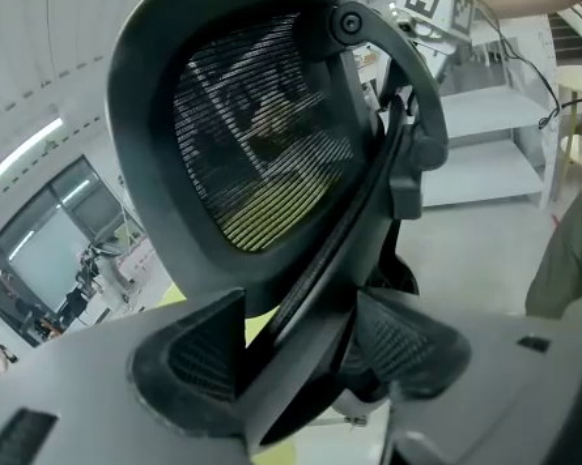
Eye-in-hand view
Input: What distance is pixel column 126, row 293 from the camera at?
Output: Depth: 303.6cm.
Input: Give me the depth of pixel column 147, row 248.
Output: Roughly 356.5cm from the viewpoint.
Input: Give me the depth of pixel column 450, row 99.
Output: 93.0cm or so.
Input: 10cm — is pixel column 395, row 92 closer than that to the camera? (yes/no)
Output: No.
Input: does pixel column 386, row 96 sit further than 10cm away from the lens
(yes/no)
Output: Yes.
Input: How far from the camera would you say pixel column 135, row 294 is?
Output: I'd estimate 296.3cm.
